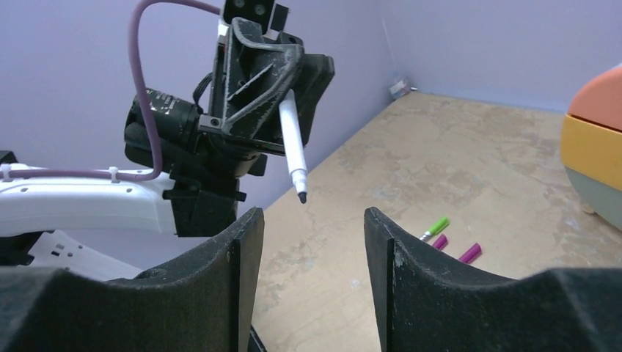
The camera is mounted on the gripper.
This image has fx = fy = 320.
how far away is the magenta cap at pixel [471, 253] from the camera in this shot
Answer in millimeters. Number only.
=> 482
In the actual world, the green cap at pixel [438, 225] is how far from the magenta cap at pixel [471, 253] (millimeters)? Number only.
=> 76
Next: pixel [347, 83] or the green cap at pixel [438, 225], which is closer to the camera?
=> green cap at pixel [438, 225]
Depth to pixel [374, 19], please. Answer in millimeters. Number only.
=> 841
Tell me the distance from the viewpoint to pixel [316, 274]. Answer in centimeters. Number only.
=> 58.9
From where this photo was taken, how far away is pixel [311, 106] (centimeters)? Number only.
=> 18.7
